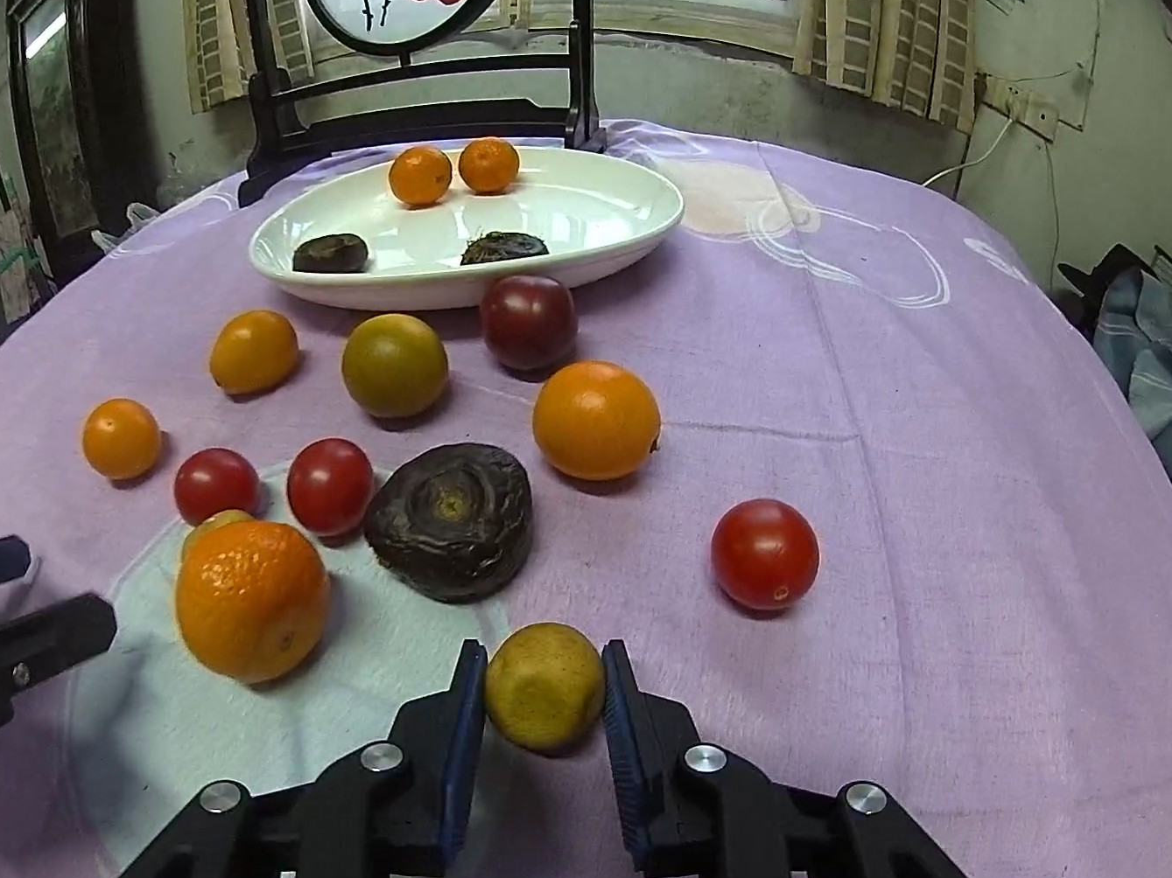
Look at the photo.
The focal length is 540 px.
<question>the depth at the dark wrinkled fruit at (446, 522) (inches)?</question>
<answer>5.4</answer>
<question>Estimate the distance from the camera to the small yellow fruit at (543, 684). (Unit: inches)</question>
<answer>4.1</answer>
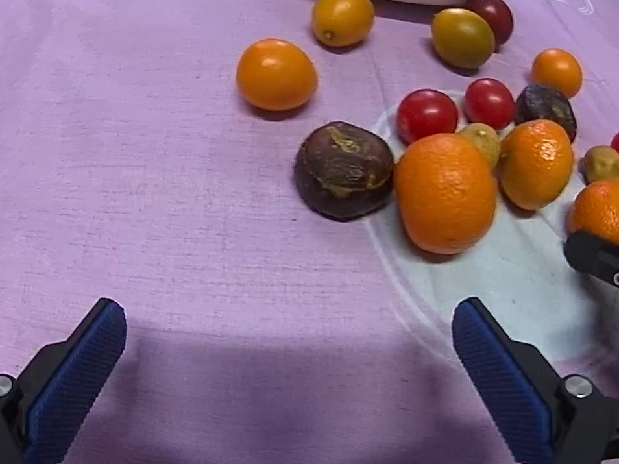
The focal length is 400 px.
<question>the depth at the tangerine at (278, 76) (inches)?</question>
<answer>6.7</answer>
